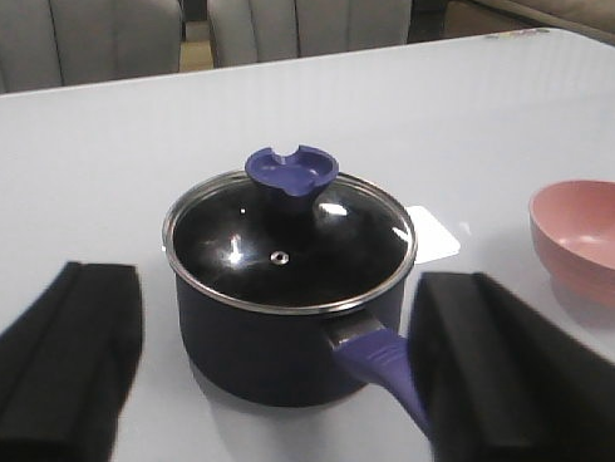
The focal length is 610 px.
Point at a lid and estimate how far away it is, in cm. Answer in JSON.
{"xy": [257, 246], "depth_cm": 39.3}
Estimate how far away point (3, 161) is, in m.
0.684
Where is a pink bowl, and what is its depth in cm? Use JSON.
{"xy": [606, 237], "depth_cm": 53.4}
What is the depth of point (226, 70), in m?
0.938
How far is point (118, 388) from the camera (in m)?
0.094
